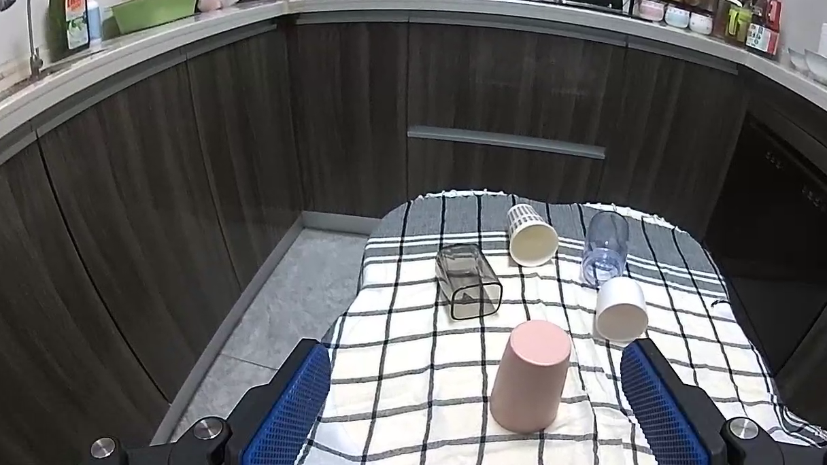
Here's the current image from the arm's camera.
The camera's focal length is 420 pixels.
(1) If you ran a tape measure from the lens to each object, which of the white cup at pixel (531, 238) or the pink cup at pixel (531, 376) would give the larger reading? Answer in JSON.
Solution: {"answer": "the white cup"}
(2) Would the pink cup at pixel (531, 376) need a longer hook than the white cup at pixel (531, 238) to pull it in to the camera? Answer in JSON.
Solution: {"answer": "no"}
